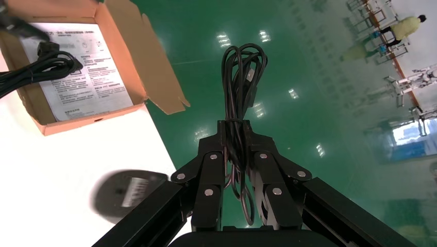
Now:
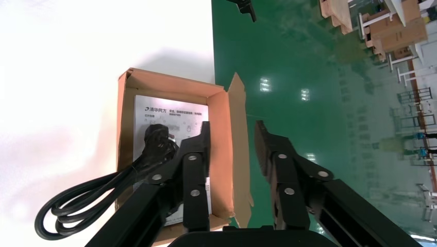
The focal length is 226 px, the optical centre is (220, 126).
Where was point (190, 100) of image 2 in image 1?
[76, 21]
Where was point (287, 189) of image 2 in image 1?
on the gripper
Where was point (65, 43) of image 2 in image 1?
out of view
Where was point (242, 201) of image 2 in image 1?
[162, 94]
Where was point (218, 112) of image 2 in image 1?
[105, 24]
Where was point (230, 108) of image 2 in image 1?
[112, 15]
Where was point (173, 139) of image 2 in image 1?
[70, 54]
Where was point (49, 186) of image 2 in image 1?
out of view
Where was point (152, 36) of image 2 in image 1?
out of view
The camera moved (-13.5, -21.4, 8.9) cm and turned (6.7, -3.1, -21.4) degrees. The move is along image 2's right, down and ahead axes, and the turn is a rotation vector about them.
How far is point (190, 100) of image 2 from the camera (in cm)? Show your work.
In image 1: (76, 21)
Lens distortion: small
Without the rotation = (76, 21) rotated by (-6.7, 3.1, 21.4) degrees = (139, 15)
Shift in y = 15 - 100 = -85 px
Pixels from centre = 15 - 126 = -111 px
Depth = (focal length * move down - pixels from centre * move ahead) / shift = (226 * (-21.4) - (-111) * 8.9) / (-85) = (-4836.4 - (-987.9)) / (-85) = -3848.5 / (-85) = 45.3 cm
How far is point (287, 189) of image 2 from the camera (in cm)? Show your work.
In image 1: it moves with the camera, so can't triangulate
Depth by eye ≈ 10.0 cm
